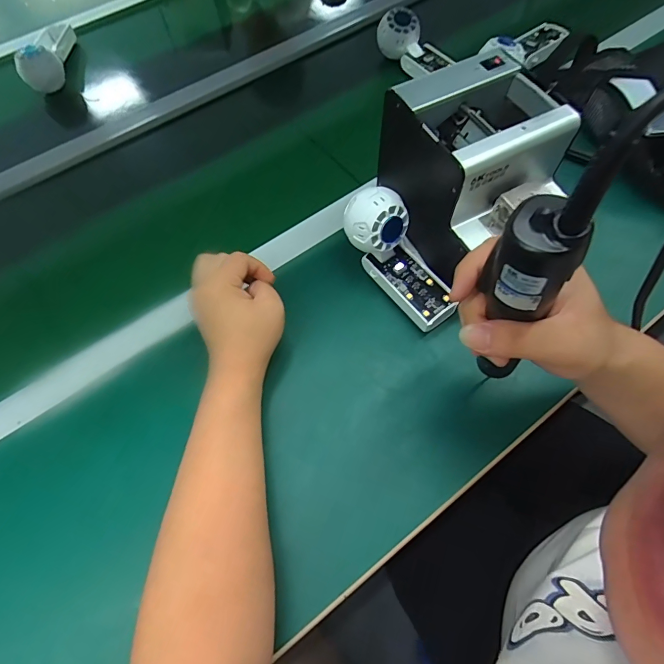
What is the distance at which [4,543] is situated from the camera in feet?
1.18

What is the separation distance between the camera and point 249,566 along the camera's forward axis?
300 millimetres

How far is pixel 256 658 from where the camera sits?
267 mm

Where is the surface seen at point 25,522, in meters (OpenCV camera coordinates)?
(-0.279, 0.173, 0.368)

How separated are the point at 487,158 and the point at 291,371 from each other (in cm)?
25.2

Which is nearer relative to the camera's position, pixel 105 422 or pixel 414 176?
pixel 105 422

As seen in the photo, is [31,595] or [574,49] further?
[574,49]

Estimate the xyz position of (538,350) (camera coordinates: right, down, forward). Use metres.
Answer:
(0.120, 0.011, 0.236)

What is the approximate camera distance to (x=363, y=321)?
1.426ft

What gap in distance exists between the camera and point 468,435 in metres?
0.38

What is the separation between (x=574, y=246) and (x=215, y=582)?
0.970ft

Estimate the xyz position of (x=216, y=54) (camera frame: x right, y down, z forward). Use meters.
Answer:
(-0.276, -0.665, 0.970)

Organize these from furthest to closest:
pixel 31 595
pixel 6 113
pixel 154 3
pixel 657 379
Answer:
pixel 154 3 → pixel 6 113 → pixel 31 595 → pixel 657 379

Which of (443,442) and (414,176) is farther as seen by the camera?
(414,176)

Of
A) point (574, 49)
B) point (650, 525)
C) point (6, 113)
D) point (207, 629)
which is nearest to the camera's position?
point (650, 525)

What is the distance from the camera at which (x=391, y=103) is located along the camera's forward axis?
38.3 cm

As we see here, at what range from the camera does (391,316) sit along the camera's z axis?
0.43 m

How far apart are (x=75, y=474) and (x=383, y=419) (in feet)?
0.98

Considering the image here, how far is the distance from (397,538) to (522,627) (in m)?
0.11

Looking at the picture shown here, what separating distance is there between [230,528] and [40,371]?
0.72 metres

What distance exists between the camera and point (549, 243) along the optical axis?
183 mm

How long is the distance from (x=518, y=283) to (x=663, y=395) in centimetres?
19.5

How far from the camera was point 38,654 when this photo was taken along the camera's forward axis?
0.33 metres
